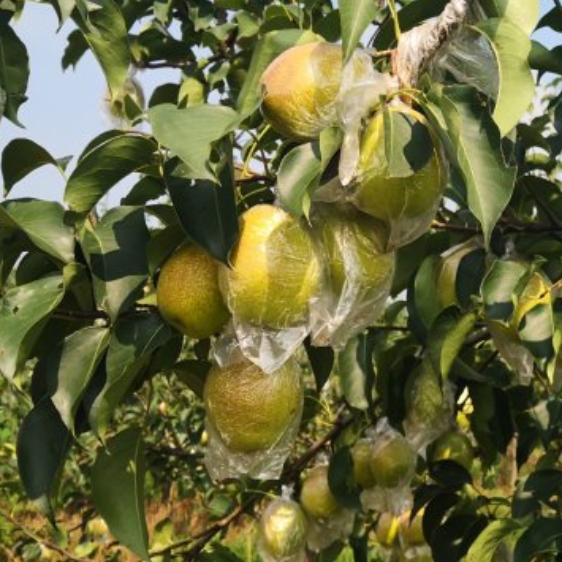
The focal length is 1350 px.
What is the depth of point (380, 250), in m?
1.049
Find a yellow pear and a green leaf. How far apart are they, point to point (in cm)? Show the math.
Yellow pear: pixel (271, 269), depth ≈ 96.6 cm
Green leaf: pixel (477, 155), depth ≈ 98.2 cm
Gap across the image ≈ 16.9 cm
Depth gap = 98.2 − 96.6 = 1.6 cm
Total distance = √(gap across the image² + depth gap²) = √(16.9² + 1.6²) = 17.0 cm
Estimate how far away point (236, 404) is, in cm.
102.7
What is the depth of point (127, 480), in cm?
102.3
